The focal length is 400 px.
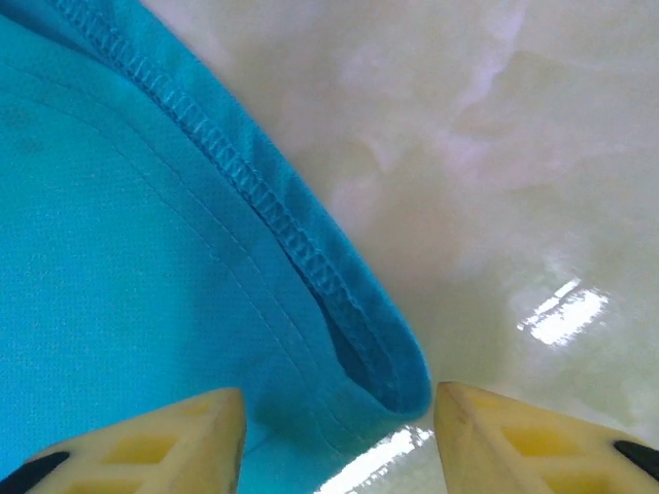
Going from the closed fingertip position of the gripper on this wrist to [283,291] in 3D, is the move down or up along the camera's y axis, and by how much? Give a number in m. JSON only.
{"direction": "up", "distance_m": 0.025}

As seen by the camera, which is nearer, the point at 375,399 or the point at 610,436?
the point at 610,436

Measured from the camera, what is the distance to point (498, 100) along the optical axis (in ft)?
0.301

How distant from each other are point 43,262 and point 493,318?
0.125 meters

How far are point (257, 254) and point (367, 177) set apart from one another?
0.113 ft

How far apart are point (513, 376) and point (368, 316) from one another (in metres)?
0.039

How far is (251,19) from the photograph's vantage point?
0.099 metres

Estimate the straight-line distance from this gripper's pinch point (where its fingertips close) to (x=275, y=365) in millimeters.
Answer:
22

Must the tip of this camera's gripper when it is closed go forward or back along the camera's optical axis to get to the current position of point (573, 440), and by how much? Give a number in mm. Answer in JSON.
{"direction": "back", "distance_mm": 27}

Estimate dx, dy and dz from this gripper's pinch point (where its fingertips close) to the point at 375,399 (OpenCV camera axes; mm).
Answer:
(9, 1, 5)

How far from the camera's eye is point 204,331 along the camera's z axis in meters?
0.109

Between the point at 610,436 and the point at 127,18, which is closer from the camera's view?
the point at 610,436

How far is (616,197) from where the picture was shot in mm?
90

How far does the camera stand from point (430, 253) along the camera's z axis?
9.8 cm

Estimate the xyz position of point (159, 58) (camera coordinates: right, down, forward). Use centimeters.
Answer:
(-4.5, -4.9, 10.4)

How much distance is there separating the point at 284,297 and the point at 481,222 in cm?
5.2

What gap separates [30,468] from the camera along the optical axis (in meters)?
0.061

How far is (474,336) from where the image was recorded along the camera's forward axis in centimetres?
9.9

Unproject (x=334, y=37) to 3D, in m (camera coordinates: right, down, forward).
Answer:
(0.000, -0.051, 0.096)

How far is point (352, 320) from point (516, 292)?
4.0cm

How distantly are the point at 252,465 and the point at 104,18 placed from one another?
12.5 centimetres

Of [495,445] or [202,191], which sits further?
[202,191]

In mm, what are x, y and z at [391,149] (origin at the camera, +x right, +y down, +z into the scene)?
(14, -24, 97)

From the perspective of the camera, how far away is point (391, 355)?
0.098 meters

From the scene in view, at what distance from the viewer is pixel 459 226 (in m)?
0.096
